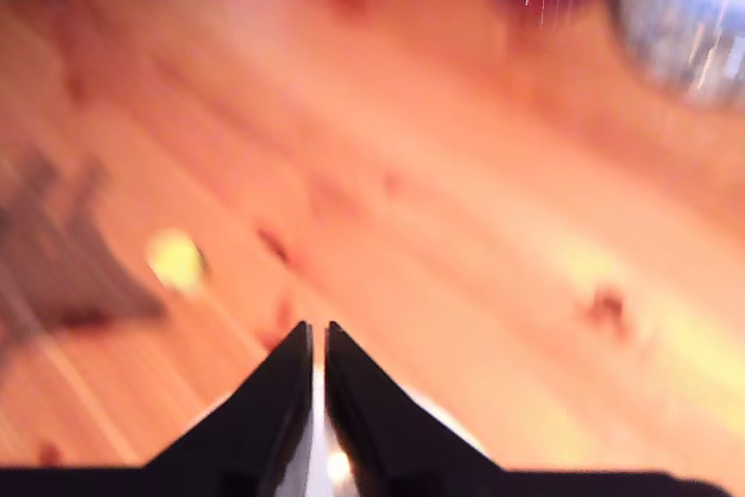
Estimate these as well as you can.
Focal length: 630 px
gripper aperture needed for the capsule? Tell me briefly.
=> Something like 3.3 centimetres.
